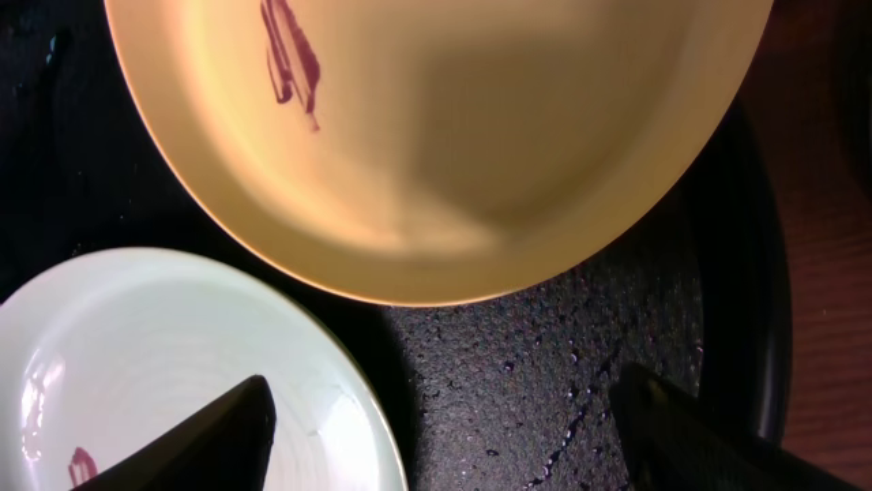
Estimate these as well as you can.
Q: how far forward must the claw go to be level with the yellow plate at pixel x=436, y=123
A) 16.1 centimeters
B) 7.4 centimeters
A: B
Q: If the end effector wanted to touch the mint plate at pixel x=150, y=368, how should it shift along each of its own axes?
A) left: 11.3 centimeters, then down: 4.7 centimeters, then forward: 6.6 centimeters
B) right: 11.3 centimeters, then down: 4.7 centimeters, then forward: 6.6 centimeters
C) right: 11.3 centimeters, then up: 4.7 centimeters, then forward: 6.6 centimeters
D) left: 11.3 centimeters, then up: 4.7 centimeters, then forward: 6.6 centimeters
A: A
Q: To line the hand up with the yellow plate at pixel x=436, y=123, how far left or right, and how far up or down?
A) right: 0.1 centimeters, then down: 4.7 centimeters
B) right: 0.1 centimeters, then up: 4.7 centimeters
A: B
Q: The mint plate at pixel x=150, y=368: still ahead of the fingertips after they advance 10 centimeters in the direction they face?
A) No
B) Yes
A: A
